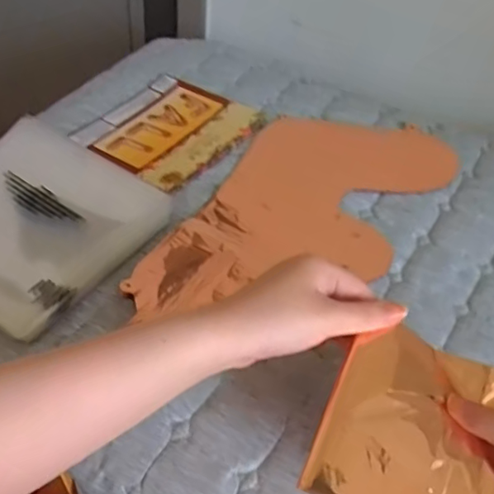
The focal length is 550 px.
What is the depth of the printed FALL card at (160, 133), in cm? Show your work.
Edge pixels: (69, 136), (268, 119)
Physical size ≈ 24.8 cm
Apparent size = sqrt((268 - 69)^2 + (136 - 119)^2) = 200 px
Distance from the camera = focal length * physical size / apparent size = 550 * 24.8 / 200 = 68.2 cm
